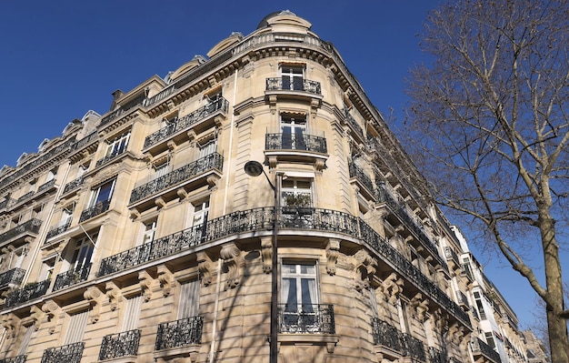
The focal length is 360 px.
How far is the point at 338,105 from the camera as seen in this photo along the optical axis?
59.3 feet

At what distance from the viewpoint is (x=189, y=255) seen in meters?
13.1

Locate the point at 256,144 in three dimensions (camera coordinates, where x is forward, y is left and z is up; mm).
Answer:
(15172, 1165, 1566)

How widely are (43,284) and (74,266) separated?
177 cm

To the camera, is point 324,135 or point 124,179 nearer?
point 324,135

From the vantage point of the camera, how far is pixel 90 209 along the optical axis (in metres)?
18.7

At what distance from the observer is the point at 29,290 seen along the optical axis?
1869 centimetres

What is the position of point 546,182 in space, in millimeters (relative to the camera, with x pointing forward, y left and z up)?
(9383, -6817, -24)

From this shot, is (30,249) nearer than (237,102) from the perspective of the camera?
No

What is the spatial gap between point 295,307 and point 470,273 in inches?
985

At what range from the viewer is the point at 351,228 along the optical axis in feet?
42.9

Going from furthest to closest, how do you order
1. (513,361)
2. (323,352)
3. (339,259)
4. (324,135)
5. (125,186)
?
1. (513,361)
2. (125,186)
3. (324,135)
4. (339,259)
5. (323,352)

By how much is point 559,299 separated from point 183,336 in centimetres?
1049

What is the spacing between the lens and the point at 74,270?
1742 centimetres

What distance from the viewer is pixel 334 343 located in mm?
10500

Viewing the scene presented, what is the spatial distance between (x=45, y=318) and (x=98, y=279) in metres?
4.72

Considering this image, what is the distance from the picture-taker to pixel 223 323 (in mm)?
11398

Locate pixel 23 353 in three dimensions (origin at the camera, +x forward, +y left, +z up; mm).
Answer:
(17375, 12579, -8270)

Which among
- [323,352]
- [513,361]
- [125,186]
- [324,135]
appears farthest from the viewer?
[513,361]

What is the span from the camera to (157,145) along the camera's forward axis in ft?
61.9

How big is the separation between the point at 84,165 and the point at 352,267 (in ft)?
63.7

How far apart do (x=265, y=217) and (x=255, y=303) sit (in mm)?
2879

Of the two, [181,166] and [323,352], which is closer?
[323,352]
